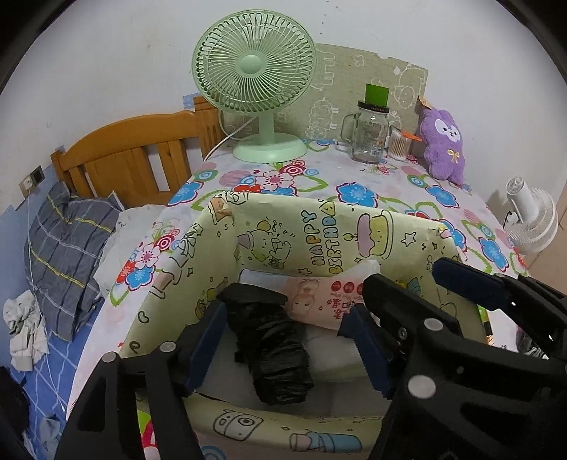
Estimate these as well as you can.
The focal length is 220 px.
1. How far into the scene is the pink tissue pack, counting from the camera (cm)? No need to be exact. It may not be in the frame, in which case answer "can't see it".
16 centimetres
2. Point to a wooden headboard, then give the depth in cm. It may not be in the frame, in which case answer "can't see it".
(x=124, y=159), 57 centimetres
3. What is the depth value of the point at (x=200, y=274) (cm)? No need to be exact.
14 centimetres
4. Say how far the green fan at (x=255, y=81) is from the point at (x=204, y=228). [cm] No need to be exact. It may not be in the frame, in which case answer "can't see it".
29 centimetres
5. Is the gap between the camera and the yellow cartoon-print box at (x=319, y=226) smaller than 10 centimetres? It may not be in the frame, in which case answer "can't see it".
no
